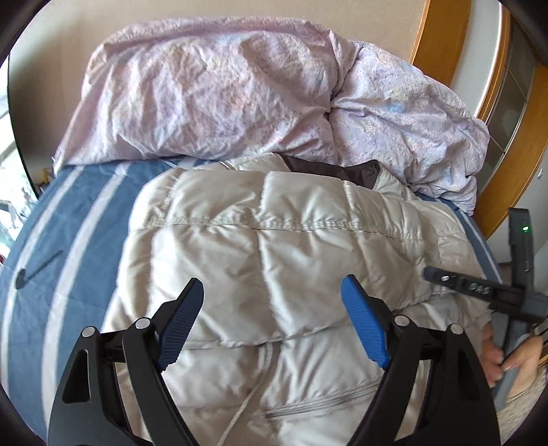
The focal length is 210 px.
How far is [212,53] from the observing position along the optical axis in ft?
0.870

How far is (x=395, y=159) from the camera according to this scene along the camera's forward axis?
1.216 ft

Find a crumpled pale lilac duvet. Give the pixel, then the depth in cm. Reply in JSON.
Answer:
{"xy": [239, 89], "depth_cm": 28.7}

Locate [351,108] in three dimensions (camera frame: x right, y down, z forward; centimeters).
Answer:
(15.8, -23.1, 36.0)

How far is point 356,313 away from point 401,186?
0.369 metres

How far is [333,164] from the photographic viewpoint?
0.381 m

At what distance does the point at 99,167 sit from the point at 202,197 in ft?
1.017

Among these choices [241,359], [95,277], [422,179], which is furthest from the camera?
[422,179]

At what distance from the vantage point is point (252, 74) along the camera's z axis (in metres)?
0.278

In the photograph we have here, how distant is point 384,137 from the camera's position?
0.361 m

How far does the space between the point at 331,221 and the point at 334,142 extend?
0.240 meters

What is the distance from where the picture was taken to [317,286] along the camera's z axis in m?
0.159

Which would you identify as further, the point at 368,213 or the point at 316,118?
the point at 316,118

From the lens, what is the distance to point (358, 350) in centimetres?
14.4

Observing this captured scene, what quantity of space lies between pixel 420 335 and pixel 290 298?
10.4cm

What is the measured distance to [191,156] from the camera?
35.1 cm

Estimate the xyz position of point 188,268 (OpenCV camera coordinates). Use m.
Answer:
(-0.065, 0.035, 0.151)
